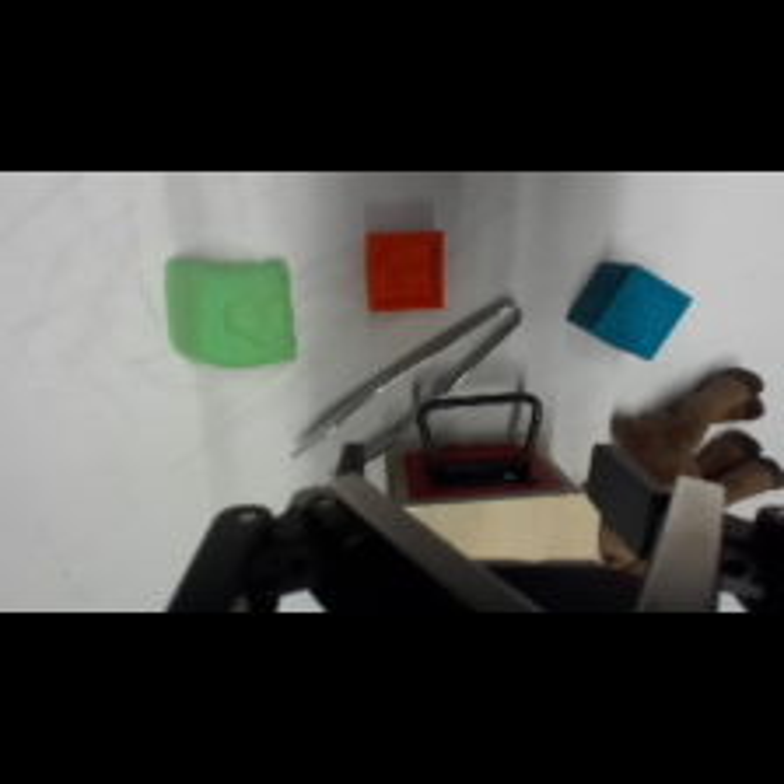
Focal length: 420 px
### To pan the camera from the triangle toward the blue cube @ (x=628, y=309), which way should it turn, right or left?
Right

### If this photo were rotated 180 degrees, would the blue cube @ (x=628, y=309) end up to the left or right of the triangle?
Left

